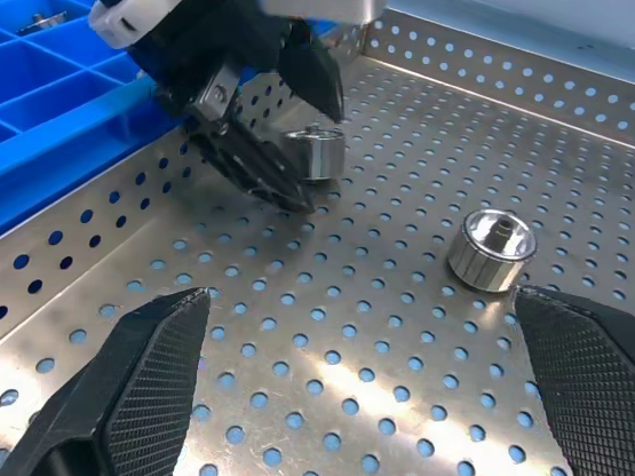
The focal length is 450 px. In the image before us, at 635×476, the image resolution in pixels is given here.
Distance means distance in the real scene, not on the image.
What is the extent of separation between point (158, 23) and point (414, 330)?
0.535 ft

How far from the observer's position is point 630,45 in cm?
44.2

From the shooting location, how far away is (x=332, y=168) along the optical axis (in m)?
0.266

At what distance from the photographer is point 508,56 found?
35.6 cm

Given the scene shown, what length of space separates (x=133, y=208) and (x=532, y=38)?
409 mm

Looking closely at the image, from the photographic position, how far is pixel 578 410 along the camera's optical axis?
0.255 ft

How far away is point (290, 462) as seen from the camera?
0.161m

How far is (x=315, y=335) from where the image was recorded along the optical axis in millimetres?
200

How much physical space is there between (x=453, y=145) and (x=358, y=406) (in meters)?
0.213

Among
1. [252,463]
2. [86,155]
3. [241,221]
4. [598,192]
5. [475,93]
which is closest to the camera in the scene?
[252,463]

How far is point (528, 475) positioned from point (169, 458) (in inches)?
5.83

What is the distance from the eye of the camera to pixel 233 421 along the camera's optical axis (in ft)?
0.554

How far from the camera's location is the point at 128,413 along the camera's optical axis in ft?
0.204

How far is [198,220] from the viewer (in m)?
0.242

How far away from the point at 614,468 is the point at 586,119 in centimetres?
35.6

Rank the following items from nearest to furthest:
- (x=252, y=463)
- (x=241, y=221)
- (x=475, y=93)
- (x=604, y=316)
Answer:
1. (x=604, y=316)
2. (x=252, y=463)
3. (x=241, y=221)
4. (x=475, y=93)

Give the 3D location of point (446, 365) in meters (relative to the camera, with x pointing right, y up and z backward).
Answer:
(0.057, -0.056, -0.197)

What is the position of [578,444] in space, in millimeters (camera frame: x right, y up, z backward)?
(45, -36, -77)

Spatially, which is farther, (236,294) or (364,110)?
(364,110)

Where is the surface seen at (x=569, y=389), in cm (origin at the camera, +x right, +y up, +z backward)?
(4.6, -2.7, -8.1)

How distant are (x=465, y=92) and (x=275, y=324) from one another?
0.279 m

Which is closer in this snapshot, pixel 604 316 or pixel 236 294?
pixel 604 316
